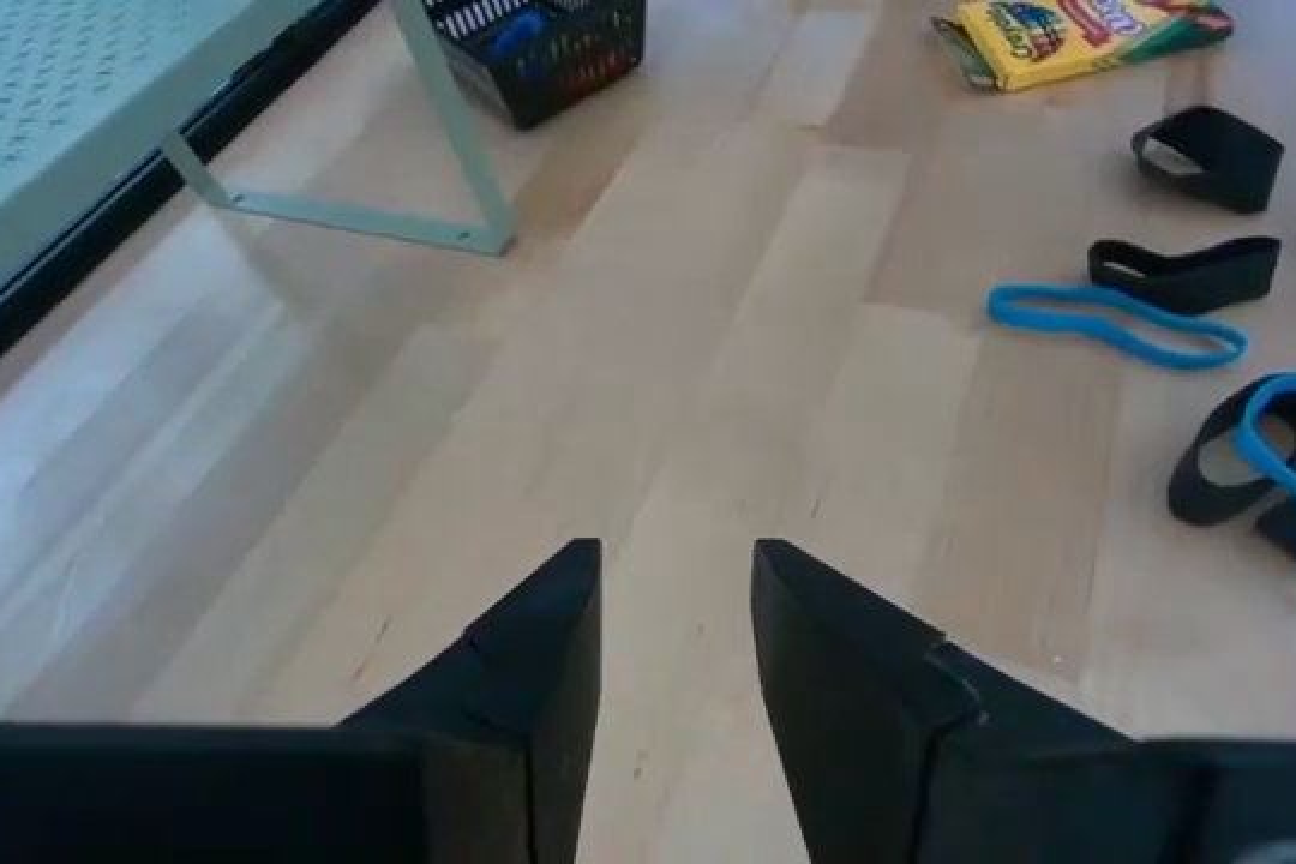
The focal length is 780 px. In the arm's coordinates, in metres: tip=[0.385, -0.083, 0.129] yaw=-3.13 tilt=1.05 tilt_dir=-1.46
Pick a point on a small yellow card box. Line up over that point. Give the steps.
Small yellow card box: at (1035, 44)
Where the gripper would land: (726, 817)
Offset right in the image: about 0.183 m
Offset up in the image: about 0.326 m
Image right, in the arm's axes = (cos(yaw), sin(yaw)) = (cos(-3.13), sin(-3.13)) = (-1.000, -0.012)
Image up, in the arm's axes = (-sin(yaw), cos(yaw)) = (0.012, -1.000)
Move = offset right * image right + offset up * image up = 0.183 * (-1.000, -0.012) + 0.326 * (0.012, -1.000) = (-0.179, -0.328) m
Goal = tip + move = (0.385, -0.083) + (-0.179, -0.328) = (0.206, -0.411) m
Length of the move = sqrt((-0.179)^2 + (-0.328)^2) = 0.374 m
Already lined up (within 0.02 m)? 0.374 >= 0.02, so no
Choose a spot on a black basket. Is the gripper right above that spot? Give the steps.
Black basket: at (565, 61)
Where the gripper would land: (726, 817)
Offset right in the image: about -0.048 m
Offset up in the image: about 0.376 m
Image right, in the arm's axes = (cos(yaw), sin(yaw)) = (cos(-3.13), sin(-3.13)) = (-1.000, -0.012)
Image up, in the arm's axes = (-sin(yaw), cos(yaw)) = (0.012, -1.000)
Move = offset right * image right + offset up * image up = -0.048 * (-1.000, -0.012) + 0.376 * (0.012, -1.000) = (0.053, -0.375) m
Goal = tip + move = (0.385, -0.083) + (0.053, -0.375) = (0.438, -0.458) m
Length of the move = sqrt(0.053^2 + (-0.375)^2) = 0.379 m
Lined up (within 0.02 m)? 0.379 >= 0.02, so no
